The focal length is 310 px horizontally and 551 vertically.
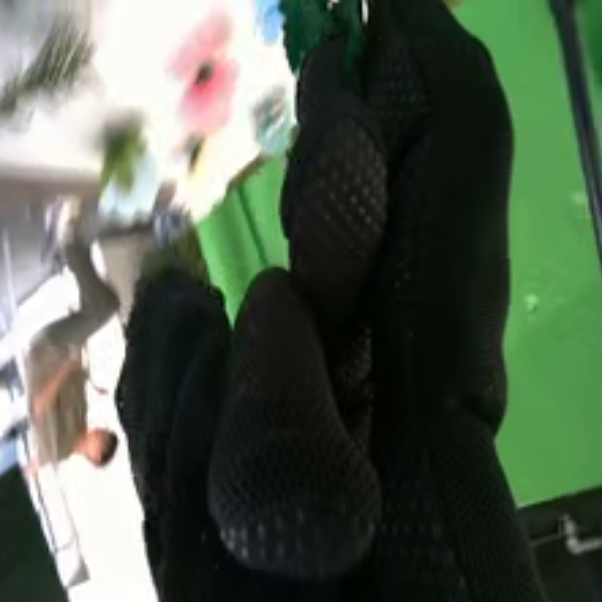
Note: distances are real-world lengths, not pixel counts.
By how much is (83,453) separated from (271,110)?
2.60m

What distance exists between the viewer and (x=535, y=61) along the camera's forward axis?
110.0 centimetres

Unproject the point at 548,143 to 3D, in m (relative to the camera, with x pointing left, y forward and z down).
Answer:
(-0.918, 1.122, -0.329)

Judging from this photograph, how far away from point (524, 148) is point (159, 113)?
4.352 ft

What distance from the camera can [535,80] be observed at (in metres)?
1.11

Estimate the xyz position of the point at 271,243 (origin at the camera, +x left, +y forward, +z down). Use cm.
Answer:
(14.1, 145.9, -15.2)

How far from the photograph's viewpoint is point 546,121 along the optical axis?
43.97 inches

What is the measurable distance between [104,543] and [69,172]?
11.228 ft

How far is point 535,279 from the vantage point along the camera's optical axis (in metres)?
1.17

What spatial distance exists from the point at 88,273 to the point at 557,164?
261.8cm

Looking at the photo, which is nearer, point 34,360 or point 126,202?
point 126,202

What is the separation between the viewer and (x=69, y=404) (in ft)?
7.12

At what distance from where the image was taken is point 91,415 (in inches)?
94.99

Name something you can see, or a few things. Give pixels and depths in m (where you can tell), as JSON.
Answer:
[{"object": "dark green sprig", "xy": [309, 28]}, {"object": "pink flower", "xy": [205, 77], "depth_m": 0.245}]

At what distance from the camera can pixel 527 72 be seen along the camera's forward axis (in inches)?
43.60

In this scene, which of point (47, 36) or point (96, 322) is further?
point (96, 322)

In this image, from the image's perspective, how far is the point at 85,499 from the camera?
9.471 ft

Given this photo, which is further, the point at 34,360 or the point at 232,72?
the point at 34,360
